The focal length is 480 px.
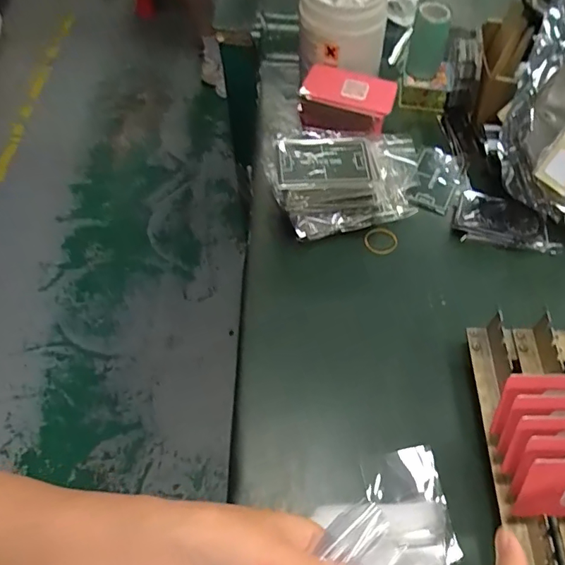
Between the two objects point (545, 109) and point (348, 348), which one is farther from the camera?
point (545, 109)

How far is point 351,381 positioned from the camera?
0.41 m

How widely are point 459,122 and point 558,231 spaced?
0.19 metres

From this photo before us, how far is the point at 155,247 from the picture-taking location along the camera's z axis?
1.48 m

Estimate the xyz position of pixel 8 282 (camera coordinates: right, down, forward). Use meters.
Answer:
(-0.735, 0.023, 1.431)

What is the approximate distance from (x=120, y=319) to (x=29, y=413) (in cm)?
32.3

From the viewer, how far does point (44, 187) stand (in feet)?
5.58

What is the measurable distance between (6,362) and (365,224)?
111.0 centimetres

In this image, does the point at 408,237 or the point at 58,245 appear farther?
the point at 58,245

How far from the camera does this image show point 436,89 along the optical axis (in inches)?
23.92

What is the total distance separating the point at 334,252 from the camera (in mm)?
488

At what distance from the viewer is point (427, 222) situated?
502mm

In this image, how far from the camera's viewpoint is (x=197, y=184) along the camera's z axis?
5.500ft

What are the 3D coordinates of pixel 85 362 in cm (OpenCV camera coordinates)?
(-48.6, 21.5, 125.6)

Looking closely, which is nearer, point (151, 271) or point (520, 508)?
point (520, 508)

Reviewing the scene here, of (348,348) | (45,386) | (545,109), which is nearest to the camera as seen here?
(348,348)

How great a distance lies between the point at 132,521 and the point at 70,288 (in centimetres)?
126.0

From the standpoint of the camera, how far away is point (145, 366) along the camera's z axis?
49.60 inches

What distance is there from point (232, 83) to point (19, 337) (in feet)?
3.09

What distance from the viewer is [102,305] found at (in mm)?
1398

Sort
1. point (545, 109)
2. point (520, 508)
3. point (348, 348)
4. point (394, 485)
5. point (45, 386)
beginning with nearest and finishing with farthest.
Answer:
point (520, 508) → point (394, 485) → point (348, 348) → point (545, 109) → point (45, 386)

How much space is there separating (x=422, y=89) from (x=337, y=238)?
235mm

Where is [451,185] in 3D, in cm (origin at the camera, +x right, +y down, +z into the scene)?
(18.6, -10.0, 52.8)
